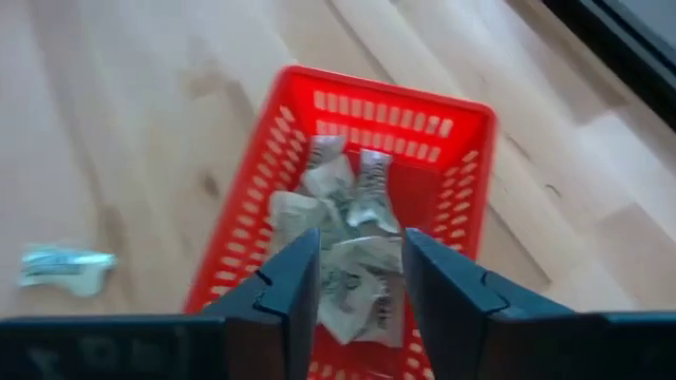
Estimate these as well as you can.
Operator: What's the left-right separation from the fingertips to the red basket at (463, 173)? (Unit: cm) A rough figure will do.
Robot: right: 6 cm
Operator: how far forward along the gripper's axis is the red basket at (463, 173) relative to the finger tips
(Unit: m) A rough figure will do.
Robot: 0.08 m
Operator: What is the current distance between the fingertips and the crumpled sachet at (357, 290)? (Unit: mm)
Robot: 69 mm
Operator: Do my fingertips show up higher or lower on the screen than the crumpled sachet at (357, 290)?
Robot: higher
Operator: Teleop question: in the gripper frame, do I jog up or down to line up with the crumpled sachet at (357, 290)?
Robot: down
